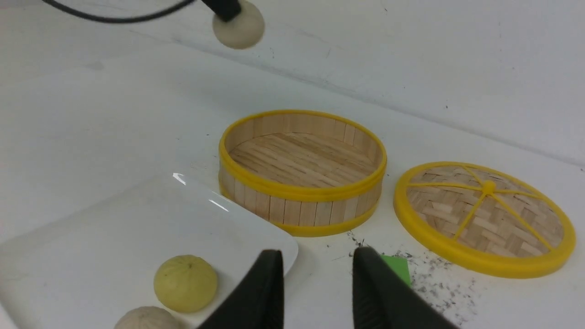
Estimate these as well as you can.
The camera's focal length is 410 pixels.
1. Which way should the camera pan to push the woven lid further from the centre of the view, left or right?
Left
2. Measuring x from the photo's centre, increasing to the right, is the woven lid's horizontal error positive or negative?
Positive
